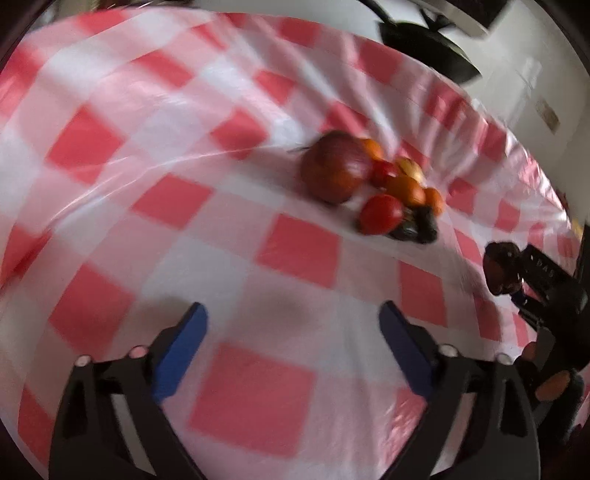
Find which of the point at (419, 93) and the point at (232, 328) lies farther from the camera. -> the point at (419, 93)
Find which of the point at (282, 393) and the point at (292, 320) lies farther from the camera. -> the point at (292, 320)
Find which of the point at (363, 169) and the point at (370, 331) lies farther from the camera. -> the point at (363, 169)
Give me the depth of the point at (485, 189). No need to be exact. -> 27 cm
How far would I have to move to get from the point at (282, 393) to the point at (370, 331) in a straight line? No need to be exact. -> 7 cm
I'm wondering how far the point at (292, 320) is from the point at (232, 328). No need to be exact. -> 4 cm
